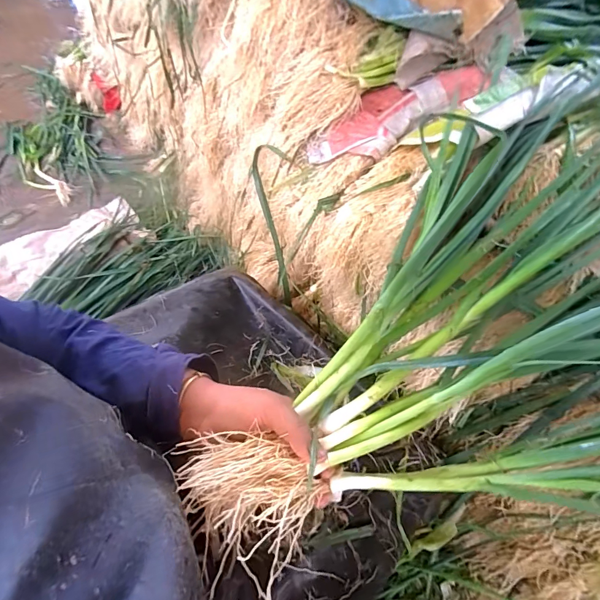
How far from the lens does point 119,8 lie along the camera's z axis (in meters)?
1.113

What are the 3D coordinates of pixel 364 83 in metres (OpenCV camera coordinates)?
(0.105, -0.350, 0.608)

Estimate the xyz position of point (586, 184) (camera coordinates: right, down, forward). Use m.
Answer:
(0.327, -0.132, 0.429)

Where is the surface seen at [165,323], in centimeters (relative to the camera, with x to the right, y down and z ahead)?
(-20.6, 3.5, 57.6)

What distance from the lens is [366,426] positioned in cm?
31.6

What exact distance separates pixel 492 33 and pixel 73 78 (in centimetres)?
177.0

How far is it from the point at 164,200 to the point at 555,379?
1271mm

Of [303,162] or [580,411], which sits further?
[303,162]

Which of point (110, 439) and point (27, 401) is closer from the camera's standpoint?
point (27, 401)

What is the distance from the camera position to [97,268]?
993 mm

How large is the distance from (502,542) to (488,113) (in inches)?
20.67

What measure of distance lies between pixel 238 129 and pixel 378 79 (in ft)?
0.923

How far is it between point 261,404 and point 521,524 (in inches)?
15.36

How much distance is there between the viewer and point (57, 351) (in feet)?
1.097

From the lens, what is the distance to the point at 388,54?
24.16 inches

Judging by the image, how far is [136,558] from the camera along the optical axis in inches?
8.04

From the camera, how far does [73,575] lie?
182 mm

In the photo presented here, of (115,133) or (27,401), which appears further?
(115,133)

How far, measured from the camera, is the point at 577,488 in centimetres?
31.8

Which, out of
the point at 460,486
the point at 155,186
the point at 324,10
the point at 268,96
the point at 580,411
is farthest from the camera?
the point at 155,186

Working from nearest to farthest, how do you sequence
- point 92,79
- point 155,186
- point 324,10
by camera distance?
point 324,10 → point 155,186 → point 92,79

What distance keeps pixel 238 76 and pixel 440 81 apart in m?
0.349

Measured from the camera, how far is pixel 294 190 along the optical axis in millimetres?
685
